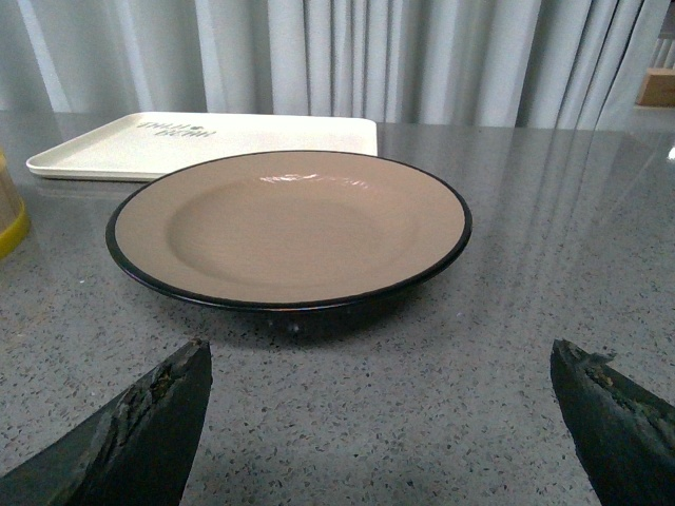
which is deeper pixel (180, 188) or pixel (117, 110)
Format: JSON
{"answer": "pixel (117, 110)"}
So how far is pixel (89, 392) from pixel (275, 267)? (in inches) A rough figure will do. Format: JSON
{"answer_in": 5}
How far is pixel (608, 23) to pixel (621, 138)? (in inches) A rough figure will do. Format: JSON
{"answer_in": 6}
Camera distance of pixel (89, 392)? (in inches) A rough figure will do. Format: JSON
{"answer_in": 8}
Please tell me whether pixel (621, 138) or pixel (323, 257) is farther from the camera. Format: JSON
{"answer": "pixel (621, 138)"}
